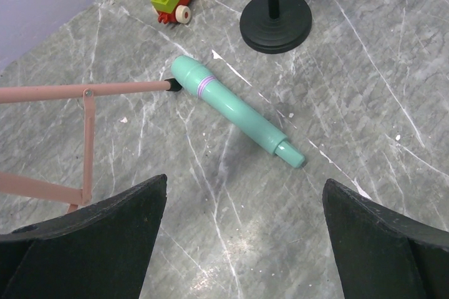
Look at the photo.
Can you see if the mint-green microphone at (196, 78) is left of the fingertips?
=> yes
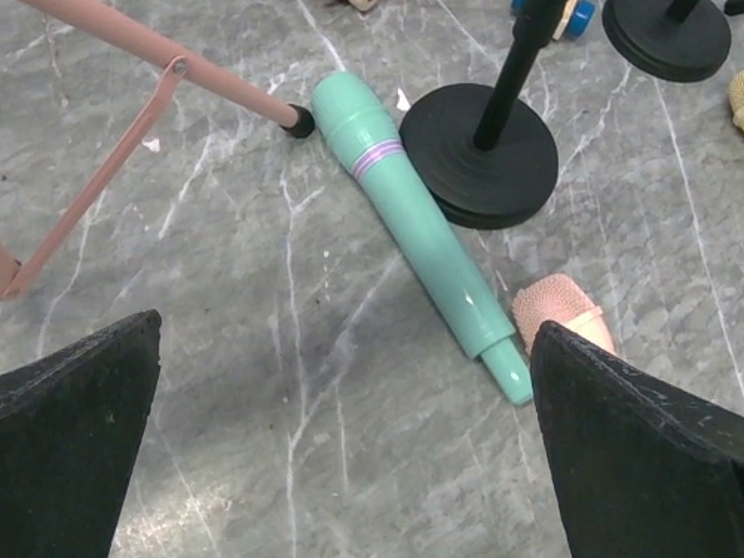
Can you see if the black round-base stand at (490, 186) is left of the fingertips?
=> no
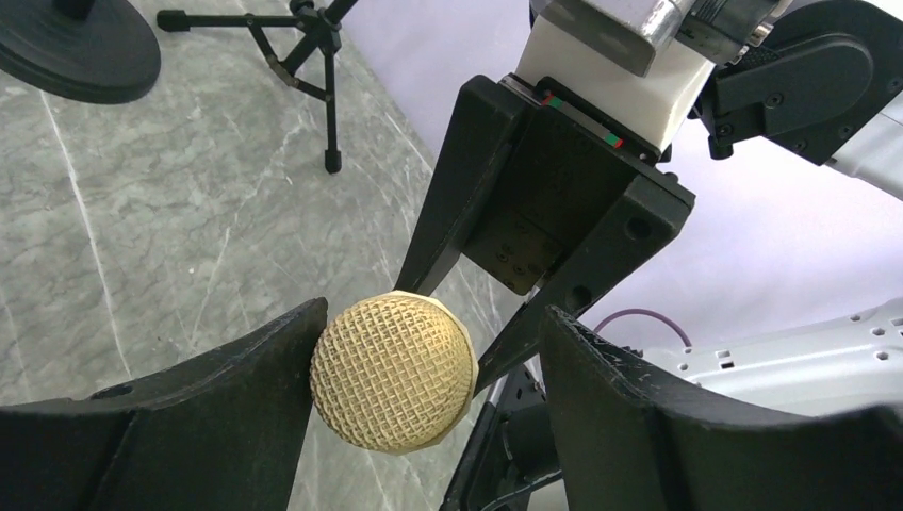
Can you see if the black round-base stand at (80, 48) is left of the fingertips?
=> yes
